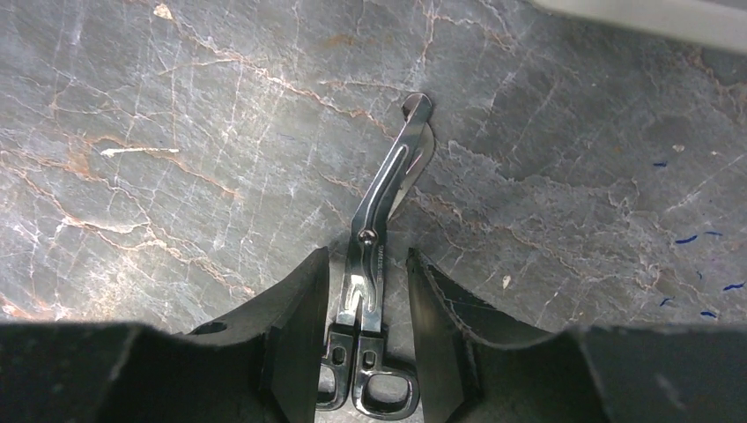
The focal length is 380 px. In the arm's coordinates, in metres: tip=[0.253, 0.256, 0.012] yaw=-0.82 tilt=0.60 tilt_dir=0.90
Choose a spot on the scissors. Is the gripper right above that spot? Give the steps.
Scissors: at (356, 337)
Where the gripper would land: (368, 253)
Offset right in the picture ≈ -0.005 m
Offset up in the picture ≈ -0.041 m
Picture right, in the arm's axes = (cos(yaw), sin(yaw)) = (cos(-0.82), sin(-0.82)) = (0.682, -0.731)
Picture up, in the arm's axes = (-sin(yaw), cos(yaw)) = (0.731, 0.682)
Move = offset right * picture right + offset up * picture up = -0.005 * (0.682, -0.731) + (-0.041) * (0.731, 0.682) = (-0.033, -0.024) m
Target = tip + move = (0.253, 0.256) + (-0.033, -0.024) = (0.220, 0.232) m
Length of the move = sqrt((-0.033)^2 + (-0.024)^2) = 0.041 m
Lined up (within 0.02 m)? 0.041 >= 0.02, so no
